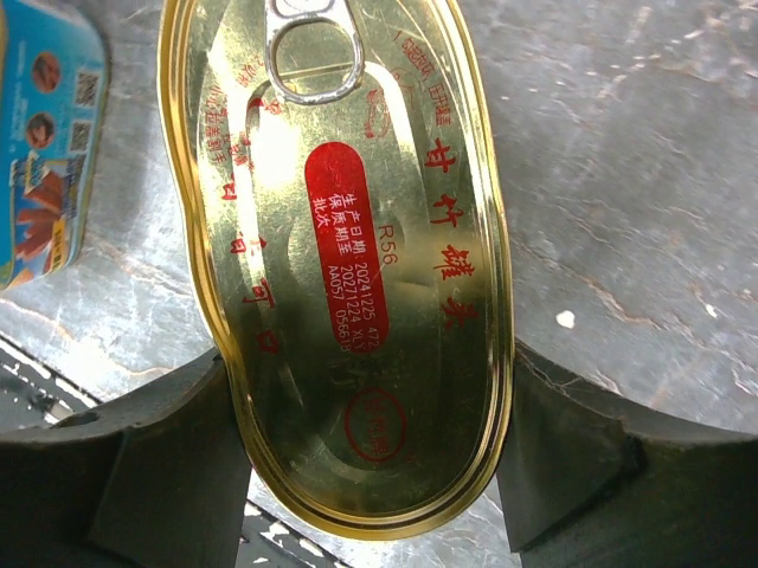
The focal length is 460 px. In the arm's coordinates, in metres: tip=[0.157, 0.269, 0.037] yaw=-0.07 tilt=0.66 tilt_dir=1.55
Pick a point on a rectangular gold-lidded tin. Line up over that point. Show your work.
Rectangular gold-lidded tin: at (327, 127)
Going straight down, the gripper lands at: (373, 337)
Offset right in the picture ≈ -0.008 m
Offset up in the picture ≈ 0.062 m
Picture right, in the arm's axes = (cos(yaw), sin(yaw)) = (cos(-0.07), sin(-0.07)) = (0.998, -0.070)
Picture up, in the arm's axes = (-sin(yaw), cos(yaw)) = (0.070, 0.998)
Move = offset right × picture right + offset up × picture up = -0.008 × (0.998, -0.070) + 0.062 × (0.070, 0.998) = (-0.004, 0.062) m
New position = tip + move = (0.157, 0.269) + (-0.004, 0.062) = (0.153, 0.331) m
Length of the move = √((-0.004)² + 0.062²) = 0.062 m
Lined up to begin with (within 0.02 m)? 0.062 ≥ 0.02, so no
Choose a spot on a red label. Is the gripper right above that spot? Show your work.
Red label: at (335, 174)
Going straight down, the gripper lands at: (373, 337)
Offset right in the picture ≈ -0.007 m
Offset up in the picture ≈ 0.051 m
Picture right, in the arm's axes = (cos(yaw), sin(yaw)) = (cos(-0.07), sin(-0.07)) = (0.998, -0.070)
Picture up, in the arm's axes = (-sin(yaw), cos(yaw)) = (0.070, 0.998)
Move = offset right × picture right + offset up × picture up = -0.007 × (0.998, -0.070) + 0.051 × (0.070, 0.998) = (-0.003, 0.051) m
New position = tip + move = (0.157, 0.269) + (-0.003, 0.051) = (0.154, 0.320) m
Length of the move = √((-0.003)² + 0.051²) = 0.051 m
Lined up (within 0.02 m)? 0.051 ≥ 0.02, so no
